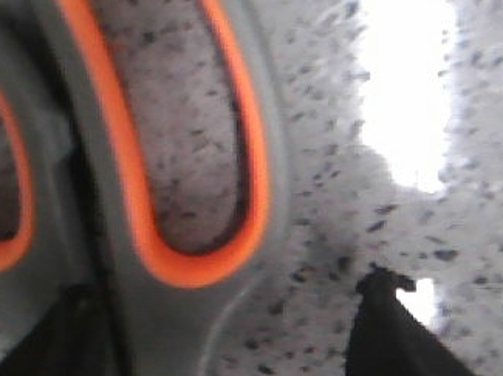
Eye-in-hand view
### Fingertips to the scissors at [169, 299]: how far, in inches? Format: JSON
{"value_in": 0.5}

